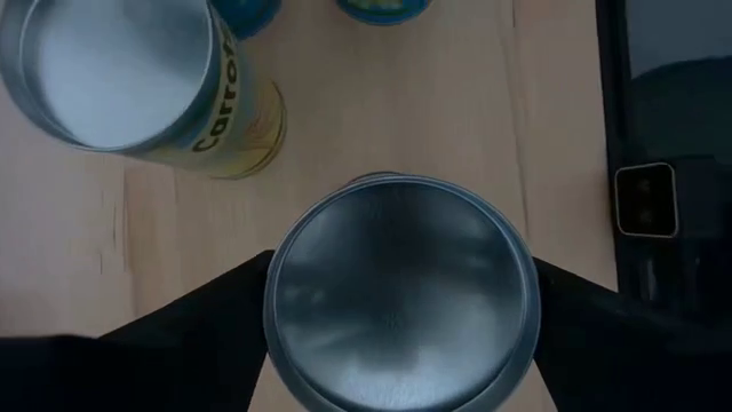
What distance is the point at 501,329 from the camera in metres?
0.093

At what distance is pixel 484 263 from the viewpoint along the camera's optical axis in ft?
0.312

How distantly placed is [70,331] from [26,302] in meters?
0.036

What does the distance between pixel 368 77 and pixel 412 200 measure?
0.140m

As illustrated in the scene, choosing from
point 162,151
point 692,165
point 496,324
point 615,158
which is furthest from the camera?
point 615,158

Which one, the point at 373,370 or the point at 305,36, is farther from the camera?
the point at 305,36

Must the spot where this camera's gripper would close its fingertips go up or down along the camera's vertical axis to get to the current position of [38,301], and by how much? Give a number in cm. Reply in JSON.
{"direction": "down", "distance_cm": 4.4}

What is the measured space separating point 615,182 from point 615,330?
0.212 meters

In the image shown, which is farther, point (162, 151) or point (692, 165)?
point (692, 165)

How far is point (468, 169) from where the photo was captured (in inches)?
8.37

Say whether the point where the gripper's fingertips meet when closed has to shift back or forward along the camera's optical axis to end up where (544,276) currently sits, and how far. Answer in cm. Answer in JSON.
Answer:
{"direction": "back", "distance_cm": 1.9}

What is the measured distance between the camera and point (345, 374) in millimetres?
96

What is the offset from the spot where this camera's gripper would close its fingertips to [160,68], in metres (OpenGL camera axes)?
(-0.076, 0.064, -0.007)

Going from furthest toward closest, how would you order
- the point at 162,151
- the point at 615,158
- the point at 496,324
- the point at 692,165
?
the point at 615,158
the point at 692,165
the point at 162,151
the point at 496,324

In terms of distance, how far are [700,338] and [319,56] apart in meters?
0.208

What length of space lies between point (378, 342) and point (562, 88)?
236 mm

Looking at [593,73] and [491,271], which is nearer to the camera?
[491,271]

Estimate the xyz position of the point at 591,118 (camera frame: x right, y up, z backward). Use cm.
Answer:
(15.4, 6.3, -25.3)

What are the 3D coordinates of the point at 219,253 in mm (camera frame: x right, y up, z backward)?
(-86, -25, -212)

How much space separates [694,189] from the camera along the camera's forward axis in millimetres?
199

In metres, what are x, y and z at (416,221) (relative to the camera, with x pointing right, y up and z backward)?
(0.012, -0.003, -0.097)

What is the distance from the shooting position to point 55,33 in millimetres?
117

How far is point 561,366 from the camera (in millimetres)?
83

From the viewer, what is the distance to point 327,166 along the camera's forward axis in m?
0.212

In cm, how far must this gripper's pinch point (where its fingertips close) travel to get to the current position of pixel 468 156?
12.4

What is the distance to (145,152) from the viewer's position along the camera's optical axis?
0.398 feet

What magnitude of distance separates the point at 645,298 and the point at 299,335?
0.252m
